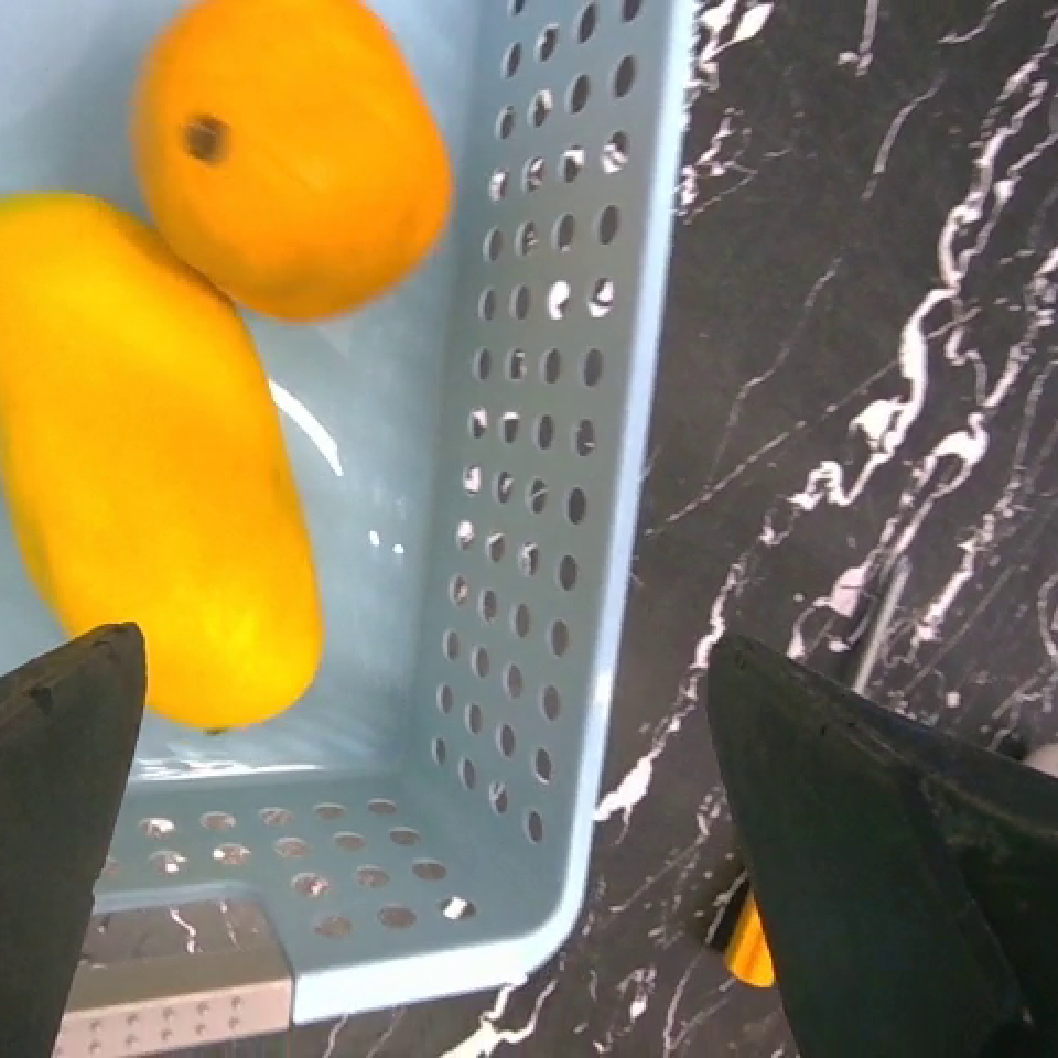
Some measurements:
<question>Camera distance of the orange pumpkin, in centimetres? Roughly is fine. Answer in a sentence.</question>
<answer>I'd estimate 18 centimeters.</answer>
<question>How long is the yellow-orange oblong fruit at x=120, y=380 from one end to the other, in centimetres? Roughly is fine. Tell me briefly.</question>
<answer>11 centimeters.</answer>
<question>Grasp planning: width of the yellow-orange oblong fruit at x=120, y=380, in centimetres? Roughly is fine. Tell me briefly.</question>
<answer>Probably around 6 centimeters.</answer>
